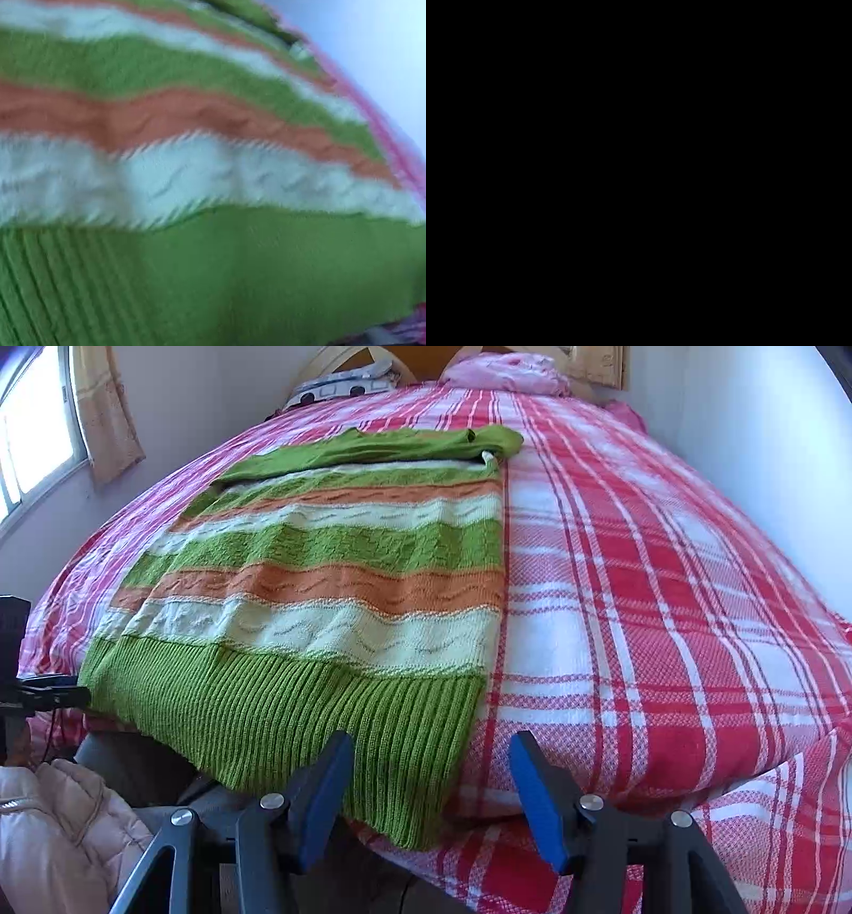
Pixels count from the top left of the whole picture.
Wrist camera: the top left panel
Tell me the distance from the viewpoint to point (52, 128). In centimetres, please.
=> 12.7 centimetres.
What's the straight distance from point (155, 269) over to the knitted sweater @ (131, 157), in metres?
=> 0.049 metres.
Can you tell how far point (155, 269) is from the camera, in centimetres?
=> 11.6 centimetres.
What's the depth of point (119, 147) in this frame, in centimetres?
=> 14.4 centimetres.
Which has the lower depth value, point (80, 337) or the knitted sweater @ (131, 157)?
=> Point (80, 337).
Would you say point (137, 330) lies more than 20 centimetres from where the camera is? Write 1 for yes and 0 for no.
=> 0
